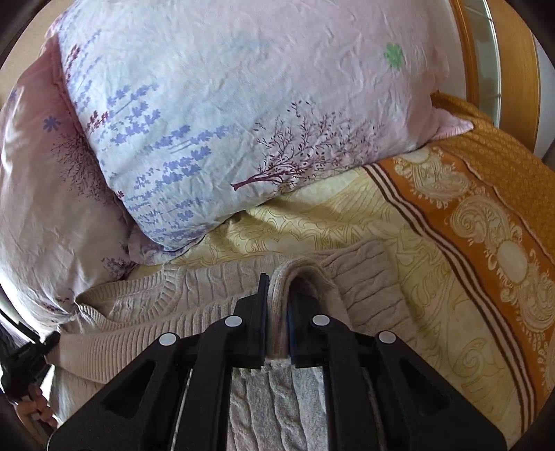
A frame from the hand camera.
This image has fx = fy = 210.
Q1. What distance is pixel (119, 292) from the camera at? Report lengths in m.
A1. 0.217 m

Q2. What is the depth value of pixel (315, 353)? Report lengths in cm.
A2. 6.4 cm

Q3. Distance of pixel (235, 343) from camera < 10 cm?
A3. yes

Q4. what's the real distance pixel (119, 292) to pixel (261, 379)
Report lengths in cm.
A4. 23.7 cm

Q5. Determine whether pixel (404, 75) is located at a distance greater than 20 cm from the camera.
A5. no

